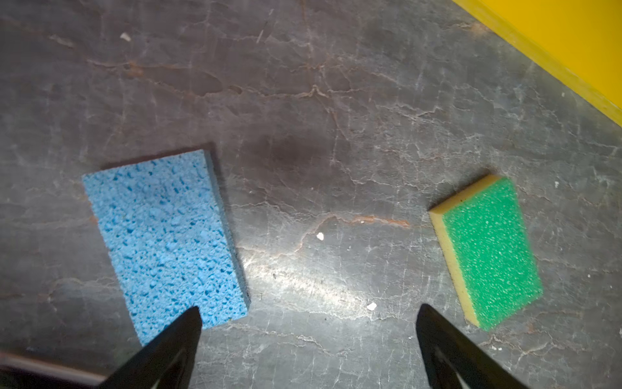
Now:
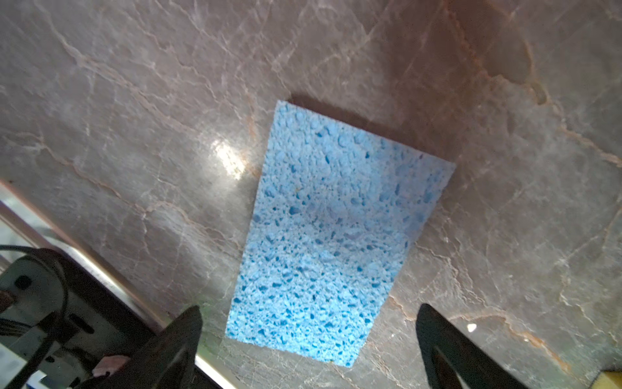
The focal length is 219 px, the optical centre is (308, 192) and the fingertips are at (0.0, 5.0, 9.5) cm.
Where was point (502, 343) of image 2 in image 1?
[349, 233]
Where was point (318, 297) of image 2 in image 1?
[186, 277]
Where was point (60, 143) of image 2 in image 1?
out of view
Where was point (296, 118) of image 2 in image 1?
[96, 178]
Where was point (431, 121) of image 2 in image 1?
[189, 134]
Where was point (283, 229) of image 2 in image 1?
[132, 246]
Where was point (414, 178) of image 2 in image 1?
[185, 169]
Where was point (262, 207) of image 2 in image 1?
[110, 240]
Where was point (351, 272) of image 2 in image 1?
[193, 246]
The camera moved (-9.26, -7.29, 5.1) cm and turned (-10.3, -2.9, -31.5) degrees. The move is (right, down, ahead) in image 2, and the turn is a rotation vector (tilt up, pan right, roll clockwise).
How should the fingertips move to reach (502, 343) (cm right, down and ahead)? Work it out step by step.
Same point in image 1: (349, 233)
Lens distortion: small
Without the rotation = (349, 233) rotated by (10.3, 2.9, 31.5) degrees = (342, 213)
Parallax in x = 342 − 502 = -160 px
Pixels from centre = 342 − 308 = 34 px
Depth = (focal length × move right − pixels from centre × move ahead) / parallax = (219 × (-9.26) − 34 × 5.1) / (-160) = (-2027.94 − 173.4) / (-160) = -2201.34 / (-160) = 13.8 cm
Right of the camera ≈ 12.2 cm
Down from the camera ≈ 8.9 cm
From the fingertips = (right, down, depth) − fingertips = (12.2, 8.9, 13.8) − (0.0, 5.0, 9.5) = (12.2, 3.9, 4.3) cm
Between the fingers? no
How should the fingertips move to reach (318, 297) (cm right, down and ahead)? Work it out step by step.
Same point in image 1: (186, 277)
Lens distortion: small
Without the rotation = (186, 277) rotated by (10.3, 2.9, 31.5) degrees = (188, 166)
Parallax in y = 166 − 297 = -131 px
Pixels from centre = 166 − 192 = -26 px
Depth = (focal length × move down − pixels from centre × move ahead) / parallax = (219 × (-7.29) − (-26) × 5.1) / (-131) = (-1596.51 − (-132.6)) / (-131) = -1463.91 / (-131) = 11.2 cm
Right of the camera ≈ 0.5 cm
Down from the camera ≈ 5.0 cm
From the fingertips = (right, down, depth) − fingertips = (0.5, 5.0, 11.2) − (0.0, 5.0, 9.5) = (0.5, 0.0, 1.7) cm
Between the fingers? no
